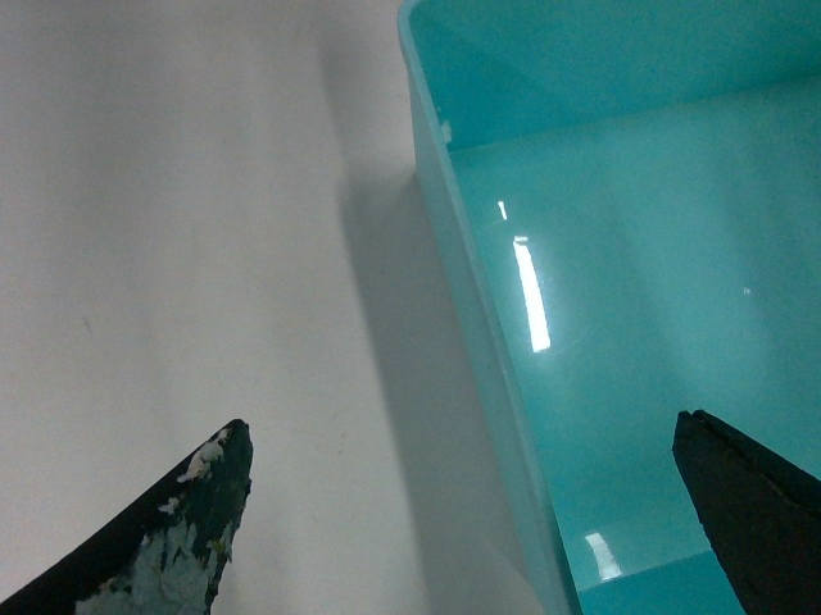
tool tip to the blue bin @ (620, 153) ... 23 cm
